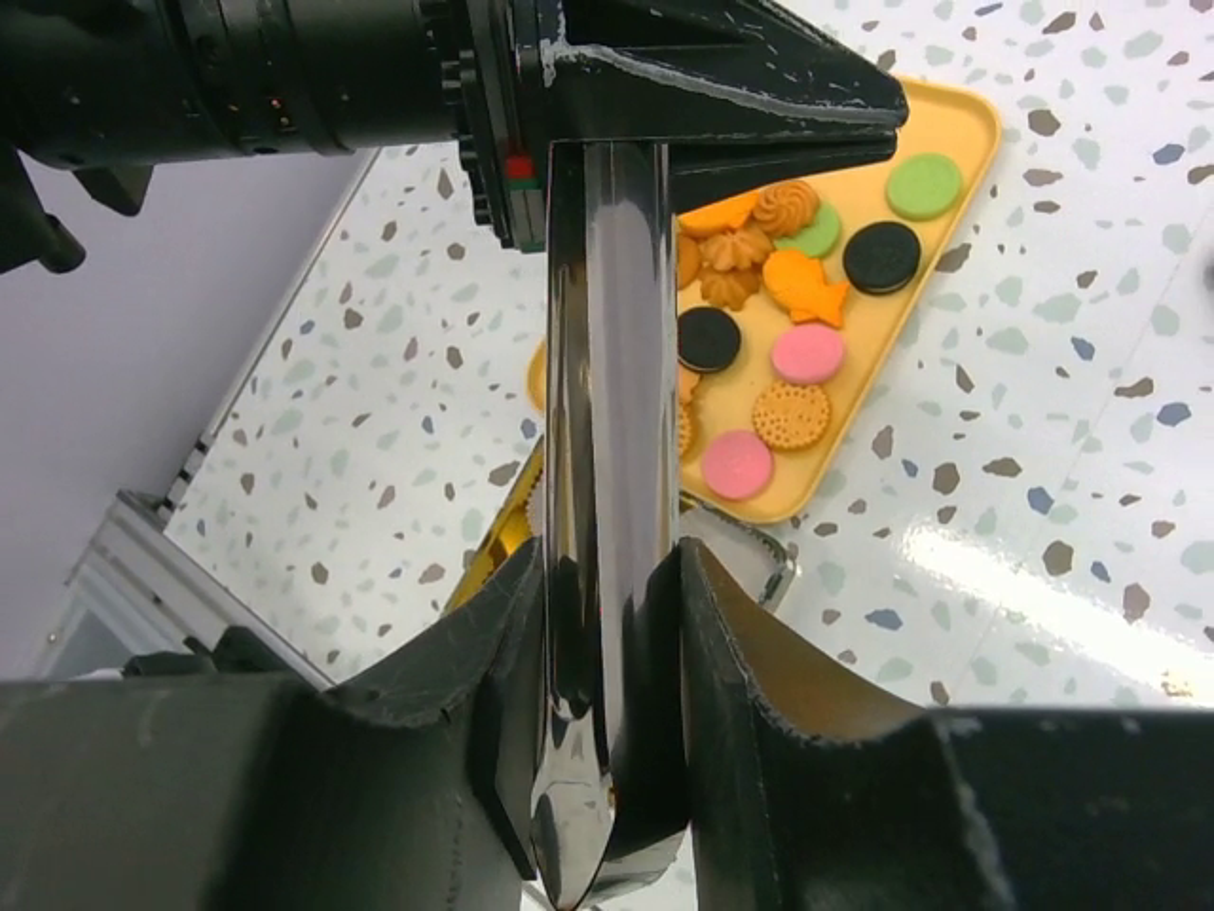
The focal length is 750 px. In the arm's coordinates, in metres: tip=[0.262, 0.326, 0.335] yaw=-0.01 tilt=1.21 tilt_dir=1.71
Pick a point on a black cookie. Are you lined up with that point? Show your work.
Black cookie: at (882, 251)
Spot straight below the gripper: (615, 556)
Gap right in the picture ≈ 0.060 m
Gap up in the picture ≈ 0.237 m
Picture right, in the arm's axes = (cos(yaw), sin(yaw)) = (cos(-0.01), sin(-0.01)) = (1.000, -0.010)
Picture up, in the arm's axes = (-sin(yaw), cos(yaw)) = (0.010, 1.000)
Move = gap right · picture right + gap up · picture up = 0.060 · (1.000, -0.010) + 0.237 · (0.010, 1.000) = (0.062, 0.236) m
Goal = tip + move = (0.262, 0.326) + (0.062, 0.236) = (0.324, 0.562) m
Distance to move = √(0.062² + 0.236²) = 0.244 m
Lined up (within 0.02 m)? 0.244 ≥ 0.02, so no
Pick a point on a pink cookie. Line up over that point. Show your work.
Pink cookie: at (735, 464)
Spot straight below the gripper: (615, 556)
Gap right in the picture ≈ -0.042 m, ignoring height (the point only appears right of the landing spot because of the viewpoint)
Gap up in the picture ≈ 0.115 m
Picture right, in the arm's axes = (cos(yaw), sin(yaw)) = (cos(-0.01), sin(-0.01)) = (1.000, -0.010)
Picture up, in the arm's axes = (-sin(yaw), cos(yaw)) = (0.010, 1.000)
Move = gap right · picture right + gap up · picture up = -0.042 · (1.000, -0.010) + 0.115 · (0.010, 1.000) = (-0.041, 0.115) m
Goal = tip + move = (0.262, 0.326) + (-0.041, 0.115) = (0.221, 0.441) m
Distance to move = √((-0.041)² + 0.115²) = 0.122 m
Lined up before the move (within 0.02 m)? 0.122 ≥ 0.02, so no
